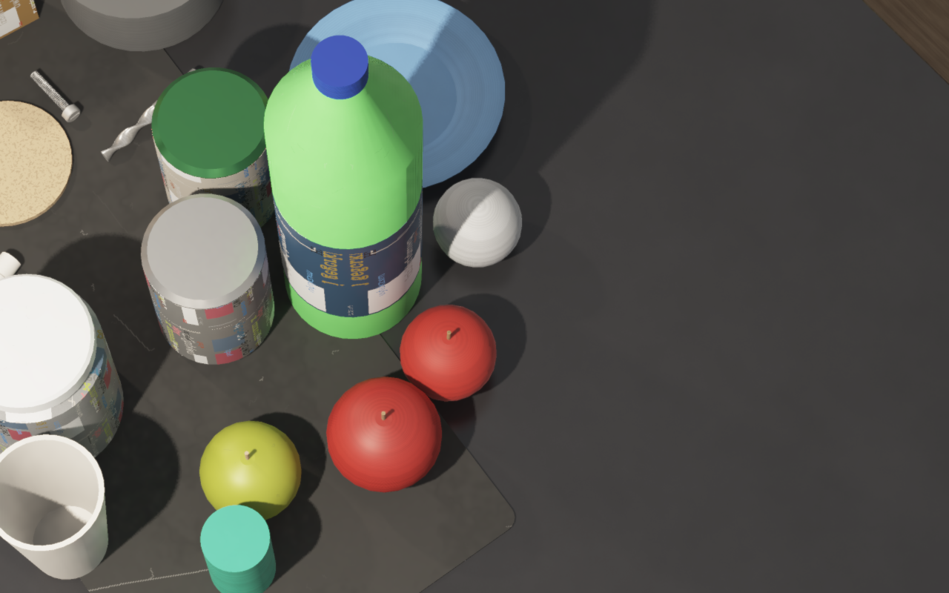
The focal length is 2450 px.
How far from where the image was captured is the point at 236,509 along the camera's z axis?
4.736 feet

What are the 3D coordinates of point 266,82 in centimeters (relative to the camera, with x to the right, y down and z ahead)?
(-13.8, -14.1, 161.9)

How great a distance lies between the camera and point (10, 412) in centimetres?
141.2

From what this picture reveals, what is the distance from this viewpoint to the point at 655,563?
1.51m

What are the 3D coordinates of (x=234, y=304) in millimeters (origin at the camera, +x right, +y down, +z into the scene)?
(-143, 5, 1456)

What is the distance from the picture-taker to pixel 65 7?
1.62 m

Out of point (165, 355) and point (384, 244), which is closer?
point (384, 244)

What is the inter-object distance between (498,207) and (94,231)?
0.866ft

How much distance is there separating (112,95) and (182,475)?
0.27 metres

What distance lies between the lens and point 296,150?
52.27 inches

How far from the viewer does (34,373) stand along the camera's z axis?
1408mm

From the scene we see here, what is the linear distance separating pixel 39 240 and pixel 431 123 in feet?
0.87

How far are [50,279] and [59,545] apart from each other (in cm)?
15.6

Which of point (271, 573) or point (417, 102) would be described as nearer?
point (417, 102)

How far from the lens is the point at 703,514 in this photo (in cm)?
152.2

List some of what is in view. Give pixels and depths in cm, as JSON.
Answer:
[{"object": "ball", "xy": [477, 222], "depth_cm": 152.8}, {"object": "cup", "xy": [53, 505], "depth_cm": 150.2}]

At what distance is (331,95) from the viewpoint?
128.7 cm

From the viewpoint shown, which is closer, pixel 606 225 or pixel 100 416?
pixel 100 416
